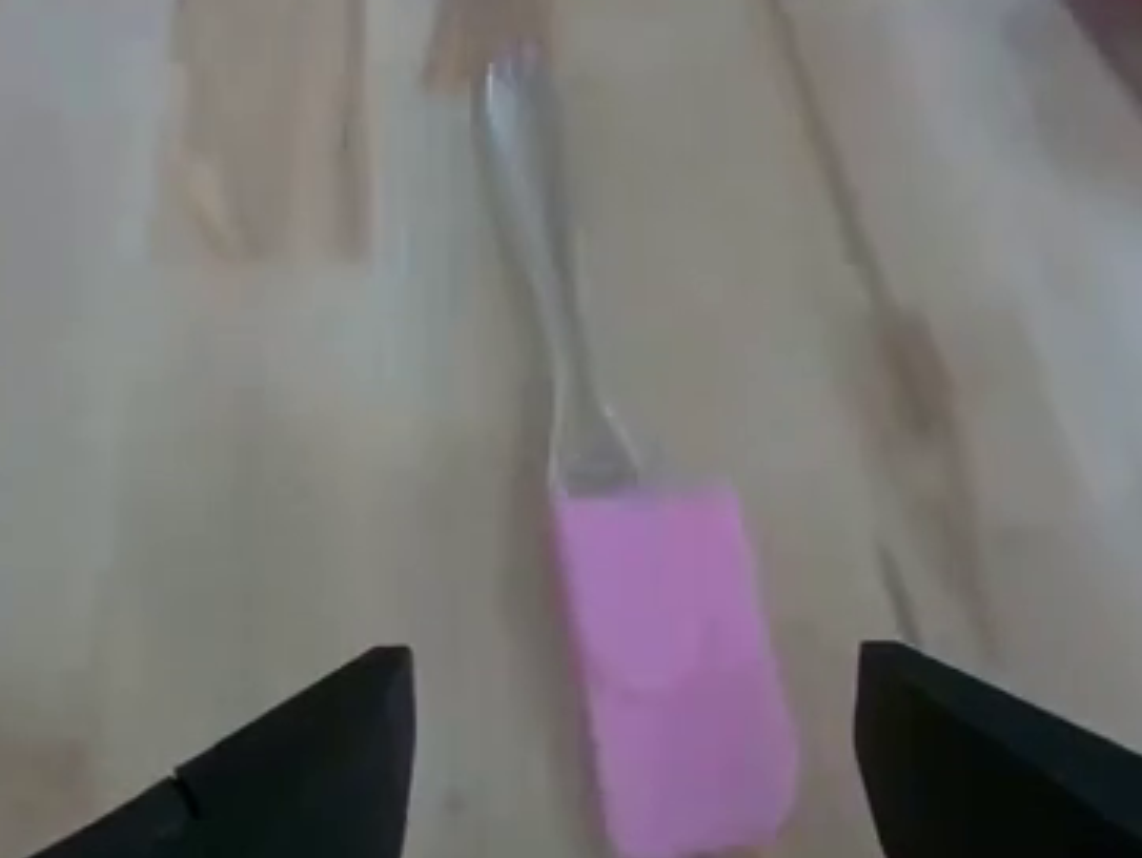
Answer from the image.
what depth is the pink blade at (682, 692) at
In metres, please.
0.164
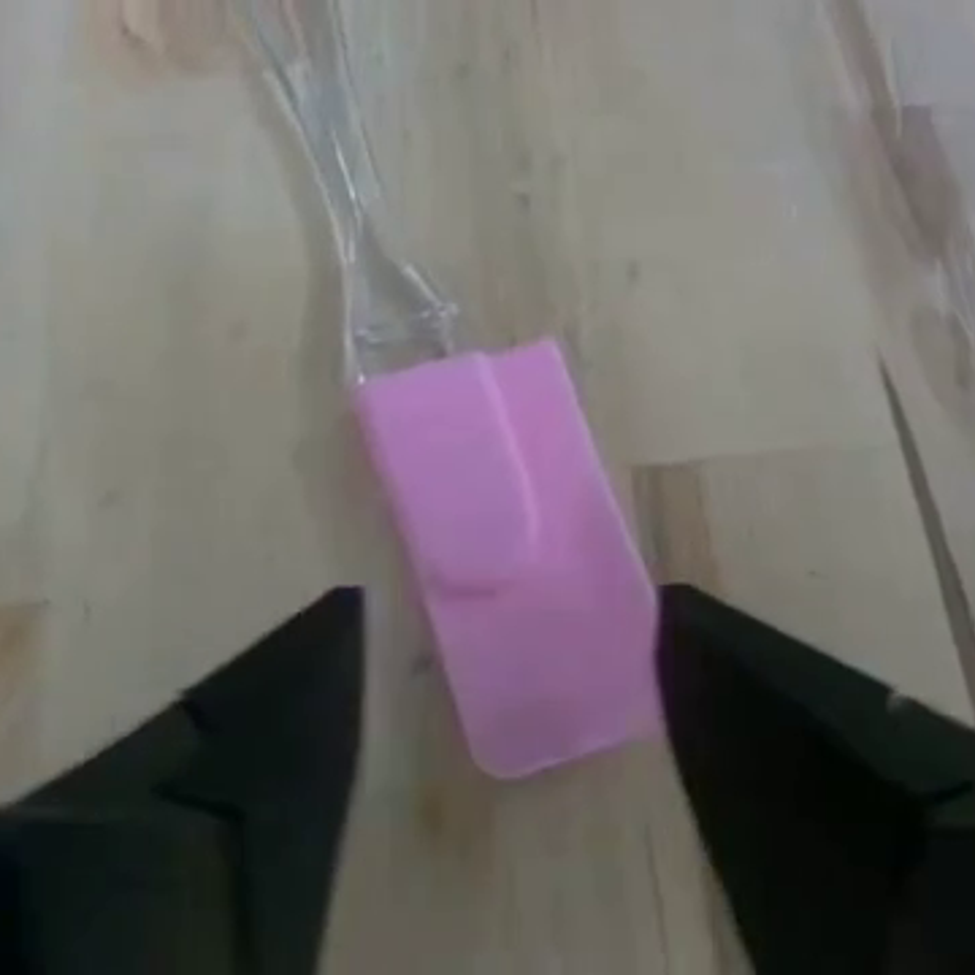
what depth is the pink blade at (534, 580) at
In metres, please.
0.128
